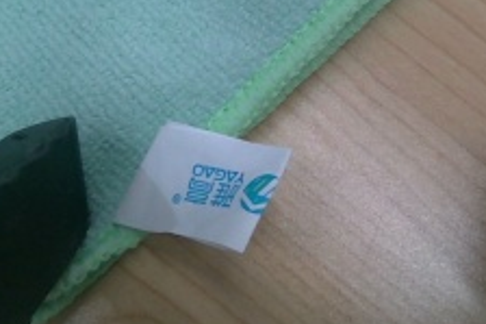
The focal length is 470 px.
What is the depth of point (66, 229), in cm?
7.8
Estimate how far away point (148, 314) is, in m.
0.092
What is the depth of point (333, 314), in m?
0.091
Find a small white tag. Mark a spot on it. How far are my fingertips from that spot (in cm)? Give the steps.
Where the fingertips would meet: at (303, 135), depth ≈ 11.2 cm
Small white tag: at (207, 177), depth ≈ 9.2 cm
Ahead = object depth - fingertip depth = 9.2 - 11.2 = -2.0 cm
Right of the fingertips ≈ -2.0 cm
Down from the fingertips ≈ 0.7 cm
Distance = √(ahead² + right² + down²) = √((-2.0)² + (-2.0)² + 0.7²) = 2.9 cm
